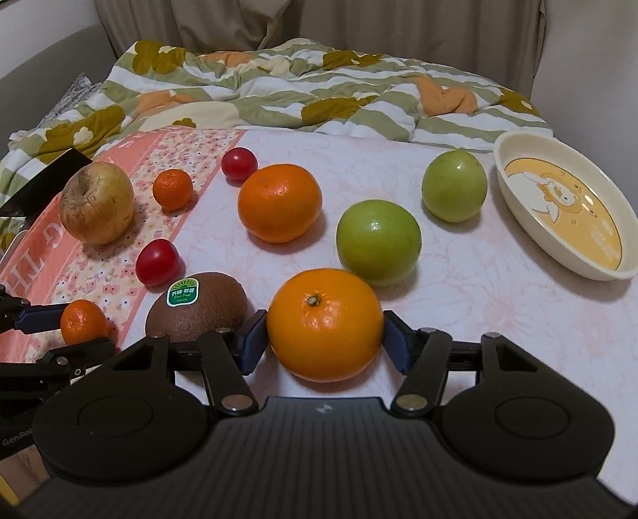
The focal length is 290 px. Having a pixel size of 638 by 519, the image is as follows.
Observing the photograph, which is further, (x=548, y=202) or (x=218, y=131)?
(x=218, y=131)

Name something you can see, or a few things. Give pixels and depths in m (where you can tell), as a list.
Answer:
- pink-and-white floral sheet (459, 280): 0.188 m
- cream bowl (518, 192)
- rumpled green-and-white quilt (279, 92): 0.744 m
- kiwi (195, 310): 0.135 m
- large orange (280, 203): 0.185 m
- tiny mandarin (172, 189): 0.220 m

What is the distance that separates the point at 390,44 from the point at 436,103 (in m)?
0.651

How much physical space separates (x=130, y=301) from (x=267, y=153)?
18.6 centimetres

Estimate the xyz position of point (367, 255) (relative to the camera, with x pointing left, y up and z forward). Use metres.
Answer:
(-0.024, -0.005, 0.160)

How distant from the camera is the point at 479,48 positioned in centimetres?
101.7

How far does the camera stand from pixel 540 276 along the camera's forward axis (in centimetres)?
18.7

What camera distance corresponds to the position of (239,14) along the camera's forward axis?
981 mm

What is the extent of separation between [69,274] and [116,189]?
0.095 meters

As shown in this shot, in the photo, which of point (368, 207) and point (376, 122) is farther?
point (376, 122)

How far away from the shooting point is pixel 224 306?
0.145 m

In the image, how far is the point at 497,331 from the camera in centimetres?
16.3

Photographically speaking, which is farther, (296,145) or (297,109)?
(297,109)

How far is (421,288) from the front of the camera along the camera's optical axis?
18.6 centimetres

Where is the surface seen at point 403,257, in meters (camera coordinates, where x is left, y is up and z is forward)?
(-0.044, -0.006, 0.159)

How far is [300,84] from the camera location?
31.60 inches

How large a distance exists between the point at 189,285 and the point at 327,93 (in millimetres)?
770

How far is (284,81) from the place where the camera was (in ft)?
2.541
